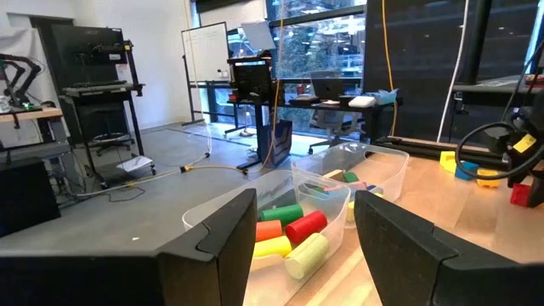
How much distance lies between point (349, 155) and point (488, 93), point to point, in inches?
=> ~25.3in
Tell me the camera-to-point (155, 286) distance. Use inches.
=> ~1.5in
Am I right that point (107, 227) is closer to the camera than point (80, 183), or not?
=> Yes
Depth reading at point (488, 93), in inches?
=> ~36.6in
